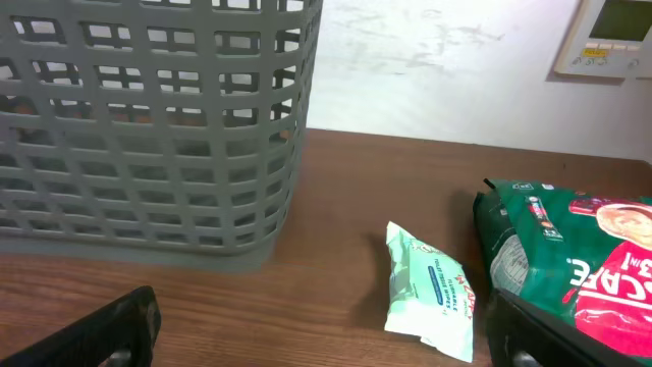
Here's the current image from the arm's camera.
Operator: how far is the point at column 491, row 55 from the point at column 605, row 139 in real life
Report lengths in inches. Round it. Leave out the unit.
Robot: 11
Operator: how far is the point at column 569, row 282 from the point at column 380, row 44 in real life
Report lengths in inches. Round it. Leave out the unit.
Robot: 17
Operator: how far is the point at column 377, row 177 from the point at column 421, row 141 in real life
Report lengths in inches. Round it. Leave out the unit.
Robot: 7
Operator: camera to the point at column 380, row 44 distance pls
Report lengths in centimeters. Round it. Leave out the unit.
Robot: 55
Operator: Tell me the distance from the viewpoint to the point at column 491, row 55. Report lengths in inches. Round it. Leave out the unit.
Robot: 21
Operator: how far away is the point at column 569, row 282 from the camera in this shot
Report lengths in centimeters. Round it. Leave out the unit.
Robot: 25
